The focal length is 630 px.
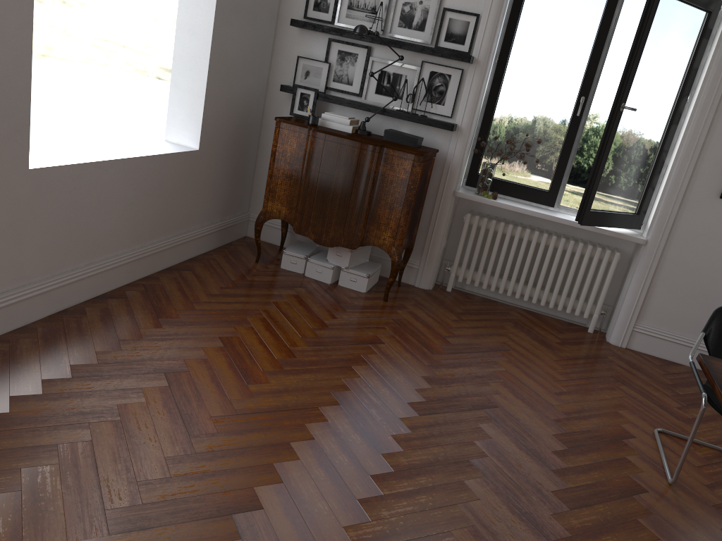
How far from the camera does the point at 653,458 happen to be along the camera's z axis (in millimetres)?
3504

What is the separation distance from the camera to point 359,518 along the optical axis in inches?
100

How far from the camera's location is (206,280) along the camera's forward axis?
4661mm

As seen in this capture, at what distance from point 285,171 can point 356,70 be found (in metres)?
1.07

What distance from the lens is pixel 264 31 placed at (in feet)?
16.9

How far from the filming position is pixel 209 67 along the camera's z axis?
4.52m

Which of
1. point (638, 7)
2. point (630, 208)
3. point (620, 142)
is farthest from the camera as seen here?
point (638, 7)

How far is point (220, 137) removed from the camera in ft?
16.3

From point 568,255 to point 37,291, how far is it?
12.9 feet

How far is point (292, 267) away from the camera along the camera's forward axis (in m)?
5.23

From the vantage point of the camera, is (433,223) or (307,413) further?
(433,223)

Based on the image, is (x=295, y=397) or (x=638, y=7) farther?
(x=638, y=7)

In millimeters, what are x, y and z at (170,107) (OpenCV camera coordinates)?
(-1429, -1325, 4685)

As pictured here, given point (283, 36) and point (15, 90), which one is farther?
point (283, 36)

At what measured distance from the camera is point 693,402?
14.3ft

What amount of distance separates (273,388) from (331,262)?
1.91m

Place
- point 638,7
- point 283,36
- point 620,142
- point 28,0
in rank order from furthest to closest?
point 638,7 > point 283,36 > point 620,142 > point 28,0

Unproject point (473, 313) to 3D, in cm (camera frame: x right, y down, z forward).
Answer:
(93, 24, 518)

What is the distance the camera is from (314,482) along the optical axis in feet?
8.87

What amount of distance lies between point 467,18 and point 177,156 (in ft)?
8.03

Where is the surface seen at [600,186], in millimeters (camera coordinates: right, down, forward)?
(1797, -735, 4692)

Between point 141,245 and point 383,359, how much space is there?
6.13ft

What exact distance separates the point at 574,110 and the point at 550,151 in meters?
0.37
